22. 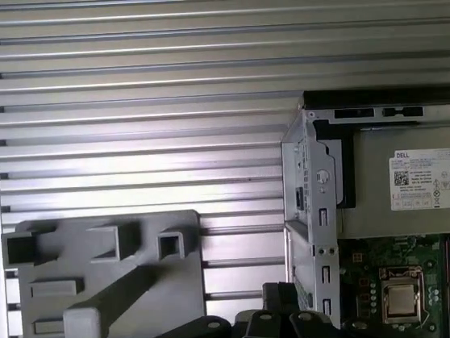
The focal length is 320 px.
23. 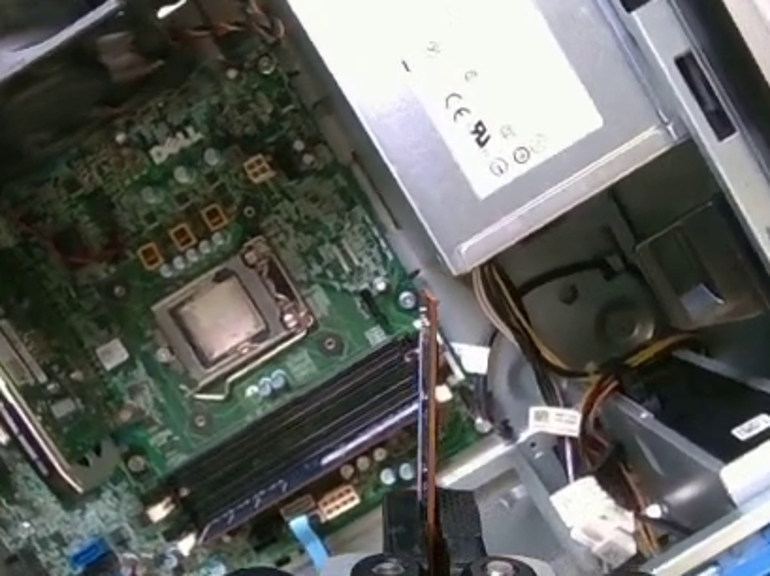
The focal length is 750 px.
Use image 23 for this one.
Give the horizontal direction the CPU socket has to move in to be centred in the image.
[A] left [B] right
B
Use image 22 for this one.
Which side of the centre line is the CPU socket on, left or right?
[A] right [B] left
A
